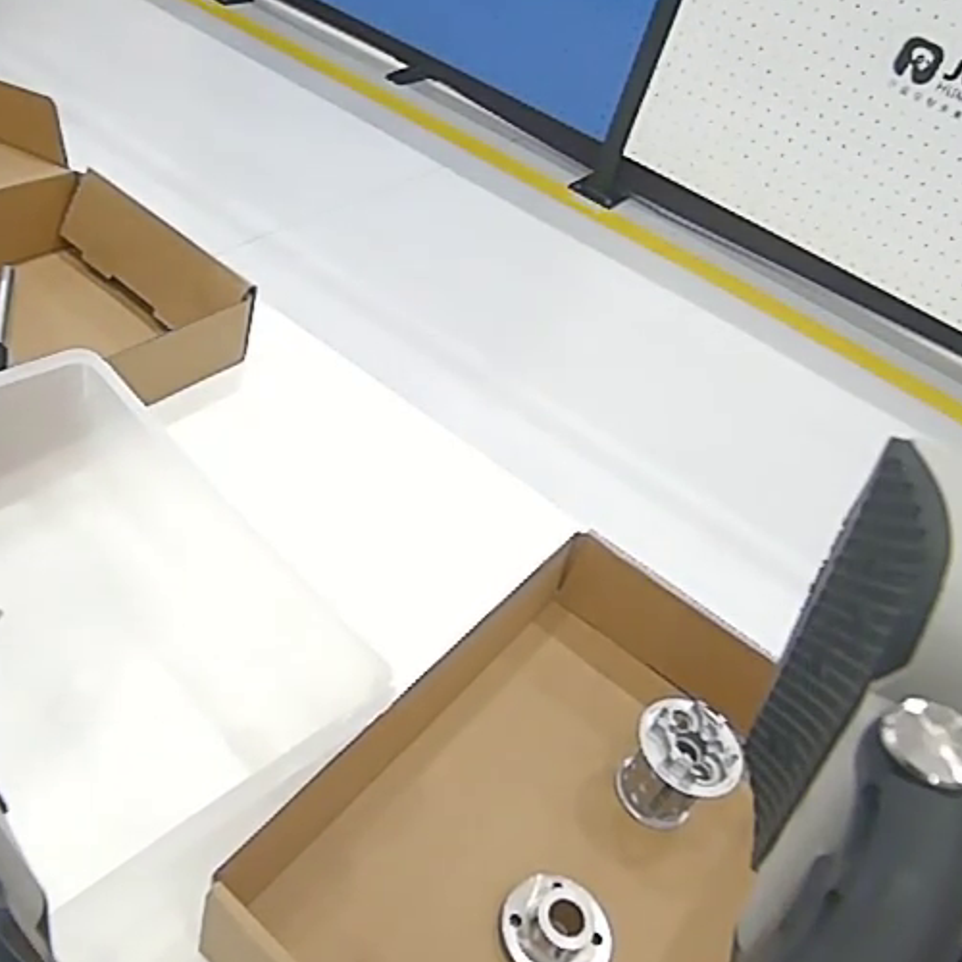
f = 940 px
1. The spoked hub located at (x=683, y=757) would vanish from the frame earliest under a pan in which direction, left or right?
Left
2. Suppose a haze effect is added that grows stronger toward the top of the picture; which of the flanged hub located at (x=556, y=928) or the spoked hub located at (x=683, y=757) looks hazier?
The spoked hub
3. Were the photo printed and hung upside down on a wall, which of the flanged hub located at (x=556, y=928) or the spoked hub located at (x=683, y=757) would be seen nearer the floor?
The spoked hub
